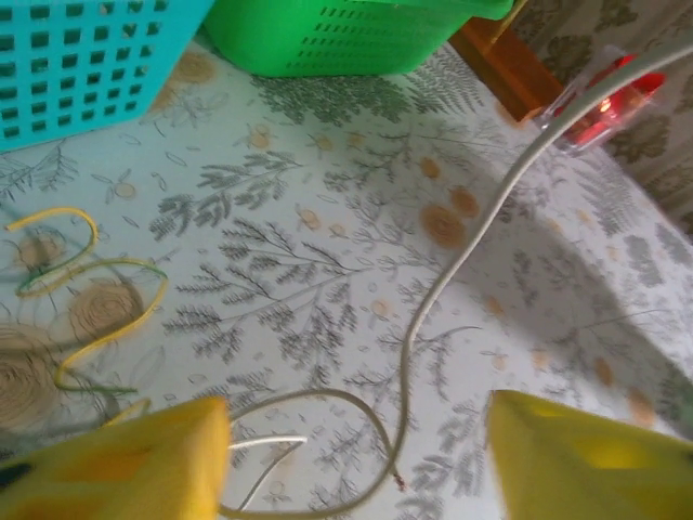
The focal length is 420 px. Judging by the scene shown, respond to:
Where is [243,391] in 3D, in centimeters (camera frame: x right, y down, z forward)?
(-4.8, 5.9, 18.9)

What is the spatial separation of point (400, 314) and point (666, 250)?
0.391 metres

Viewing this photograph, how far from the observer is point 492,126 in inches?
16.48

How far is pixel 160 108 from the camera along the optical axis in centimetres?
24.4

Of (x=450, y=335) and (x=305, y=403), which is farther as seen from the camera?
(x=450, y=335)

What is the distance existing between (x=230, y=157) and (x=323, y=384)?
14.1cm

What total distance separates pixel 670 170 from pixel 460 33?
333 mm

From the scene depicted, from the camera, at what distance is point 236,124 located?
265mm

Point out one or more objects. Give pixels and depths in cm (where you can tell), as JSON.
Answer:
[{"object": "thin yellowish cable", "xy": [114, 334]}, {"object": "green plastic basket", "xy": [347, 38], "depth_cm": 28.1}, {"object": "teal plastic basket", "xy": [65, 65], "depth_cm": 16.0}]

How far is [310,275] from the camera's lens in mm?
236

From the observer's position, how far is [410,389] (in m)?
0.230

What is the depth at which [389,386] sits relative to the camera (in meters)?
0.225

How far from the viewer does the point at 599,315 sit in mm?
346

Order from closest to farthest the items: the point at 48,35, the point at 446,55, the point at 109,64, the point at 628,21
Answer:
1. the point at 48,35
2. the point at 109,64
3. the point at 446,55
4. the point at 628,21

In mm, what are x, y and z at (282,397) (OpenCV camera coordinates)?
(-32, 63, 196)

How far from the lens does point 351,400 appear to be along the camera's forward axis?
21.1 cm

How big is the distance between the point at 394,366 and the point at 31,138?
208 mm

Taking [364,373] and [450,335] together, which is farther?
[450,335]
